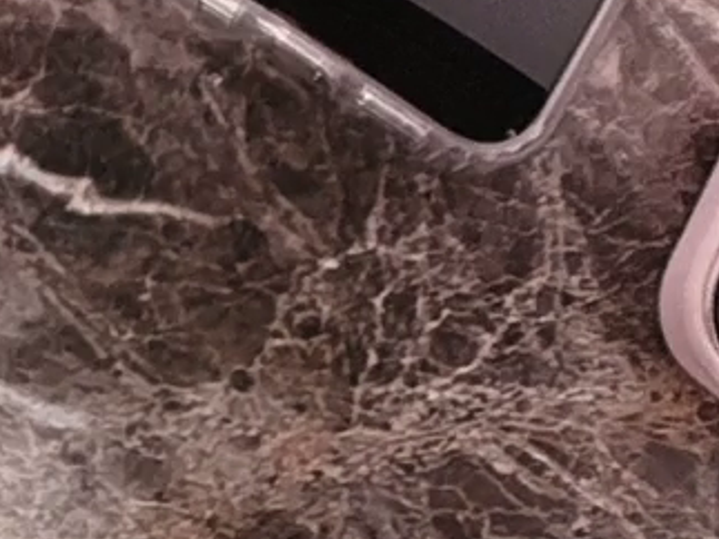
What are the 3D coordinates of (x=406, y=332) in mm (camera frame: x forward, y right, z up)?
(117, 7, -10)

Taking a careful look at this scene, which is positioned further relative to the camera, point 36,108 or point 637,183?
point 637,183

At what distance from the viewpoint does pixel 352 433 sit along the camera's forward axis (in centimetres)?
11.4

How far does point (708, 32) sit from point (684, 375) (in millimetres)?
65

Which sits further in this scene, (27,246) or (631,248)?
(631,248)

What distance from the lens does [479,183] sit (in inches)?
4.76

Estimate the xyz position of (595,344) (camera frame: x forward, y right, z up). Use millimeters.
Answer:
(124, 40, -12)

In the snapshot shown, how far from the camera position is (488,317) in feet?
0.393

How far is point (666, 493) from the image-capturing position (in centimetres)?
12.6

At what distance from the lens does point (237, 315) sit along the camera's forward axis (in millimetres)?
111

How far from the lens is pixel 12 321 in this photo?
0.103 meters

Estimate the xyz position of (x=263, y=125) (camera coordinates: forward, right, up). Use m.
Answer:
(0.113, -0.014, 0.022)

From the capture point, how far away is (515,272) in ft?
0.398

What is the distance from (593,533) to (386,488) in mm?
39

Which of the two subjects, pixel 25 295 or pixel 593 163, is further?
pixel 593 163

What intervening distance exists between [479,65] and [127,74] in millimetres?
53

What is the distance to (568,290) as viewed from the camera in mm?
123

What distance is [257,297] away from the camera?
0.112 meters

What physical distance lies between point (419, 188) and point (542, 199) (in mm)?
21

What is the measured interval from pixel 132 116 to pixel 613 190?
79mm
